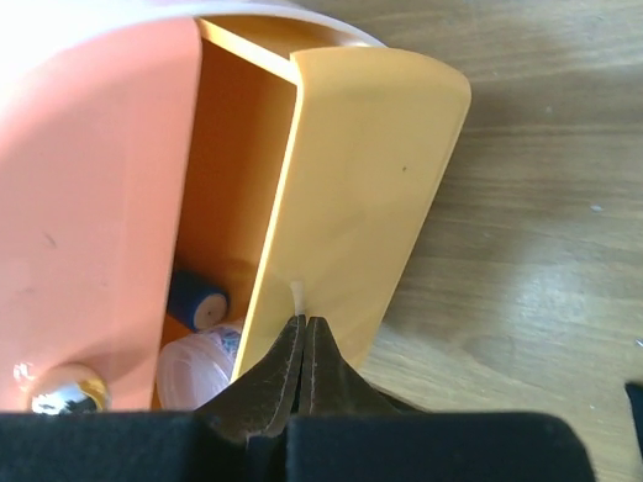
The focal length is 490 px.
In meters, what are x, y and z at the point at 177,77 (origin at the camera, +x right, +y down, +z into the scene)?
(-0.037, -0.042, 0.126)

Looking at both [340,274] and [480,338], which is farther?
[480,338]

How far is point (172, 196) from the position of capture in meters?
0.146

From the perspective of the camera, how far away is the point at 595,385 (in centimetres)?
24.4

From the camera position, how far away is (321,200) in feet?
0.439

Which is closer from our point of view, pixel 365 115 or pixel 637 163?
pixel 365 115

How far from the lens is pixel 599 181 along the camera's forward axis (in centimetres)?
22.5

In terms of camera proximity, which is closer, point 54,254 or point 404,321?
point 54,254

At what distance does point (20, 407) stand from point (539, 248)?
9.28 inches

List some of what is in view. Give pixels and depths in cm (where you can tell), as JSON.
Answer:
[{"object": "shiny round knob", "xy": [66, 396], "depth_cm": 15.0}, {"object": "small clear round tape roll", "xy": [199, 365]}]

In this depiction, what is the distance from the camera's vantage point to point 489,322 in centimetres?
27.6

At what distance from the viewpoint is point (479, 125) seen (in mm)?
257

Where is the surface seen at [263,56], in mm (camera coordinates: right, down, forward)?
(-14, -43, 115)

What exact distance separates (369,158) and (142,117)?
0.203 ft

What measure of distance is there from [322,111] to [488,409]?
24.1 centimetres

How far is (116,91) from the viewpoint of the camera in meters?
0.116

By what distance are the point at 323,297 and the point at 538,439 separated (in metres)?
0.134

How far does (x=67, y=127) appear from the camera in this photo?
113 millimetres
